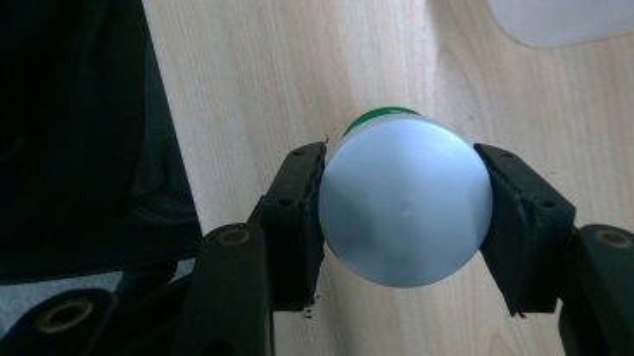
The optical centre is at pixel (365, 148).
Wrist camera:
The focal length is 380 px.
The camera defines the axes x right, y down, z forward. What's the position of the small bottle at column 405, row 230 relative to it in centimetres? (0.9, 1.9, 8.5)
